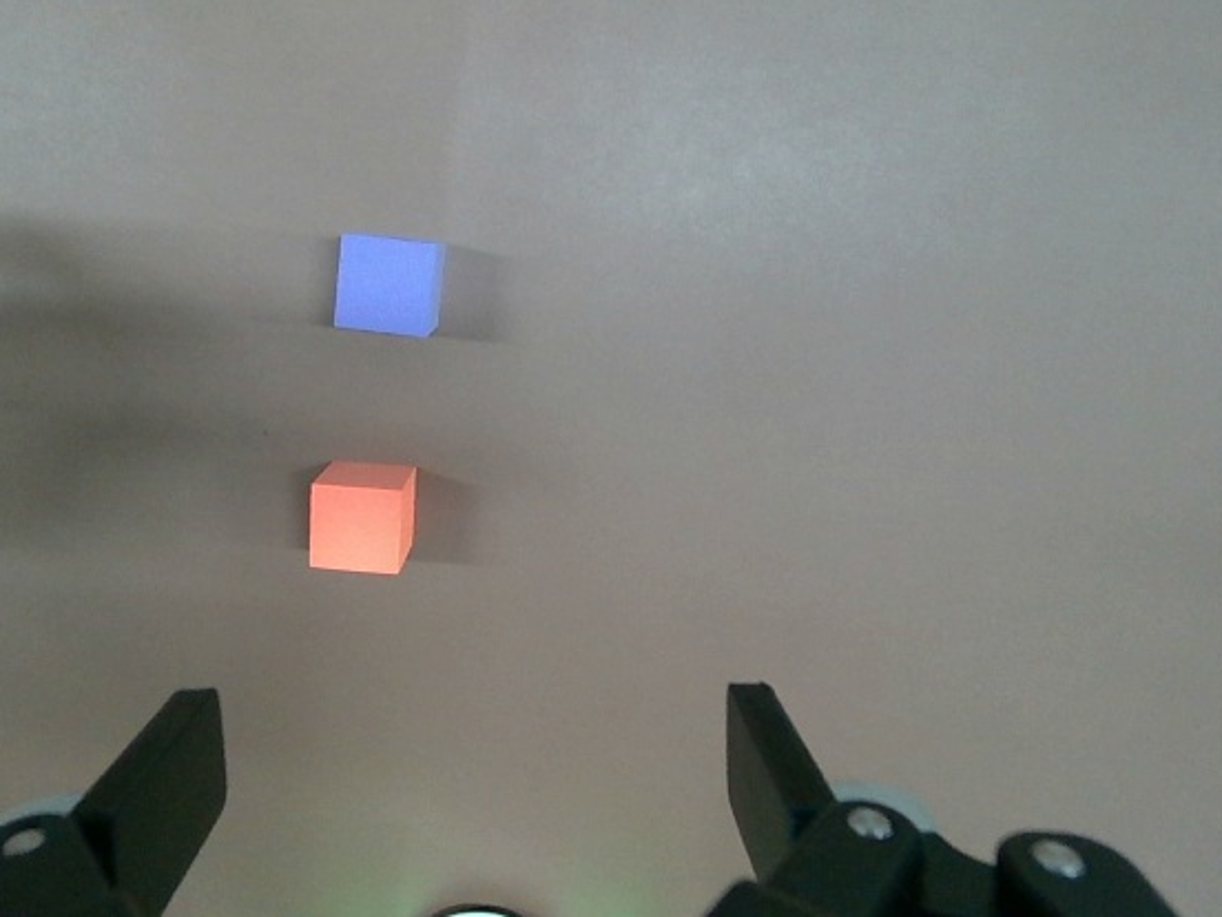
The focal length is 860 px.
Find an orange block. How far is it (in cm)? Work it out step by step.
Position in the image: (361, 501)
Edges: (358, 570), (365, 464)
Span in the image = √((365 - 358)² + (570 - 464)²) = 106 px
True span ≈ 7.4 cm
Depth = focal length × true span / span in the image = 860 × 7.4 / 106 = 60.0 cm
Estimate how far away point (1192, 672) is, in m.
0.637
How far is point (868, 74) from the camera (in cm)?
55.8
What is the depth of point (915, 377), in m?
0.599
